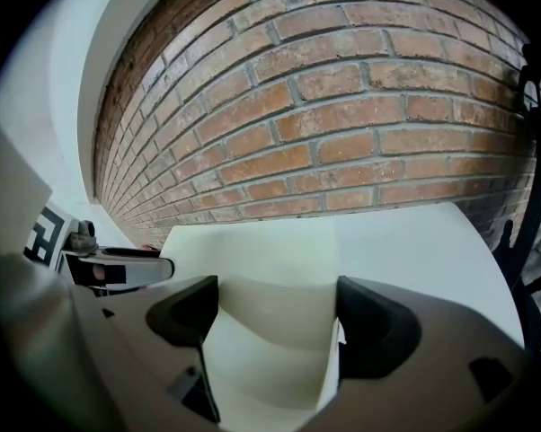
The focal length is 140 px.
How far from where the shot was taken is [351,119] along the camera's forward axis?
0.592 feet

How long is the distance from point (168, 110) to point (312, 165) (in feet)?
1.276

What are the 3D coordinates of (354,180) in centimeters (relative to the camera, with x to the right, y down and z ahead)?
(17.5, -7.4, 24.9)

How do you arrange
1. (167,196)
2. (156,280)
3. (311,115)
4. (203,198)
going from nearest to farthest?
(156,280), (311,115), (203,198), (167,196)

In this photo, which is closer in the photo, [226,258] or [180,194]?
[226,258]

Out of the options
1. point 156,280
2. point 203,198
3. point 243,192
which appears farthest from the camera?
point 203,198

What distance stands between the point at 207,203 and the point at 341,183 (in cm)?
39.8

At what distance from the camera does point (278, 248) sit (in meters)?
0.086

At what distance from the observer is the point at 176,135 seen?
0.289 meters

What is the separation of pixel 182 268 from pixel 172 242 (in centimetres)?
3.7

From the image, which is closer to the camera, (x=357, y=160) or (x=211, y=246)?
(x=211, y=246)

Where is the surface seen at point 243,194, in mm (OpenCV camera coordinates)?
(-74, -58, 358)

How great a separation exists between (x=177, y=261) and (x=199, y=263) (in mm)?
36

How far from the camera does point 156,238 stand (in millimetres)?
890

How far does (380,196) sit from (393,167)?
2.77 inches

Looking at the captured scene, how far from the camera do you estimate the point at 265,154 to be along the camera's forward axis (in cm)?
27.0

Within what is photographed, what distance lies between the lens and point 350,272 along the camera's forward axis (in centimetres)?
21.3

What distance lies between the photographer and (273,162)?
27.6 cm

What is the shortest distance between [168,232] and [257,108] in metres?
0.829

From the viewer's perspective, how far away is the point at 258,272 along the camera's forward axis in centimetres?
8.3

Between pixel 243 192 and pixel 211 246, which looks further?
pixel 243 192

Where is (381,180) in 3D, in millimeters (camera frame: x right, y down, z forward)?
(231, -72, 229)

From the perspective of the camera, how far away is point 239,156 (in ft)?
0.948
